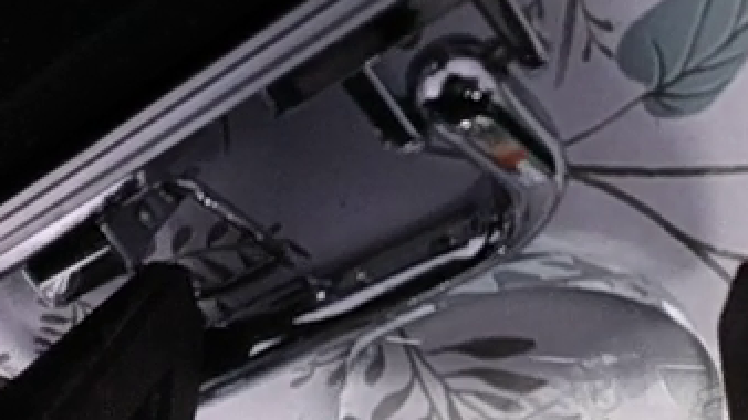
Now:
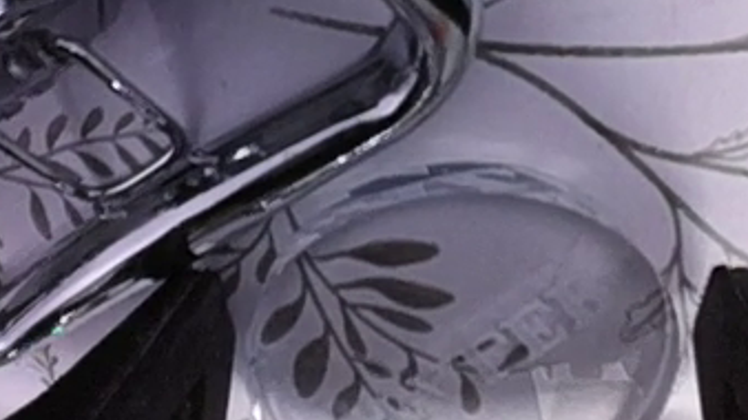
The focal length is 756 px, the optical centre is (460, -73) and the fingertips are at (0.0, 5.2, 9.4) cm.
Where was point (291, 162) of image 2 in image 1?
[393, 290]
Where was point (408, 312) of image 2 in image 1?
[505, 396]
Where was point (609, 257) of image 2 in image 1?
[683, 349]
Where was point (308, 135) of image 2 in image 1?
[407, 268]
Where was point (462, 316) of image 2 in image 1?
[552, 398]
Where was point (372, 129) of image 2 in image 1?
[461, 266]
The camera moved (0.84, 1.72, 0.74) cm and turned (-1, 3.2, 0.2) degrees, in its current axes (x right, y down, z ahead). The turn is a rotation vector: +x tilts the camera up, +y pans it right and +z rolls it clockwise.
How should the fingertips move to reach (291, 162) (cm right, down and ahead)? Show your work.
Same point in image 1: (393, 290)
Lens distortion: too large to triangulate
Estimated depth ≈ 8.6 cm
Right of the camera = (x − centre x) × depth ÷ focal length = (291 − 460) × 8.6 ÷ 756 = -1.9 cm
Down from the camera = (y − centre y) × depth ÷ focal length = (162 − (-73)) × 8.6 ÷ 756 = 2.7 cm
Offset = (right, down, depth) − fingertips = (-1.9, 2.7, 8.6) − (0.0, 5.2, 9.4) = (-1.9, -2.5, -0.8) cm
Would the fingertips close on that exact spot? no
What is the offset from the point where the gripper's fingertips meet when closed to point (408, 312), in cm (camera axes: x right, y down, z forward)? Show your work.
Same point in image 1: (505, 396)
Lens distortion: too large to triangulate
Estimated depth ≈ 9.7 cm
Right of the camera ≈ -0.7 cm
Down from the camera ≈ 5.4 cm
Offset = (right, down, depth) − fingertips = (-0.7, 5.4, 9.7) − (0.0, 5.2, 9.4) = (-0.7, 0.2, 0.3) cm
Would the fingertips close on that exact spot? yes
